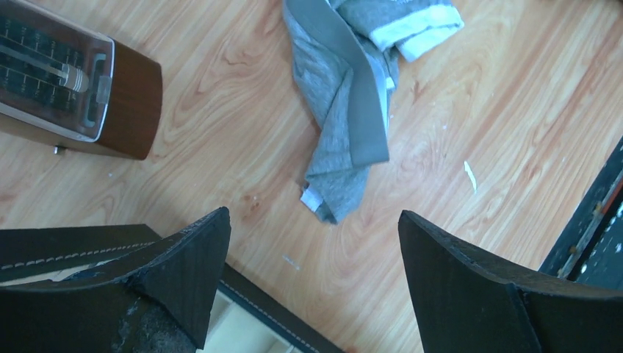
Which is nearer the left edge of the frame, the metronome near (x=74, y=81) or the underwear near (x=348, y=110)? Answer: The metronome
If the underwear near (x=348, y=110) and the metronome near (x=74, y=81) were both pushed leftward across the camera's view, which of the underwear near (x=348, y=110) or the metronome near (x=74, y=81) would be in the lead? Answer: The metronome
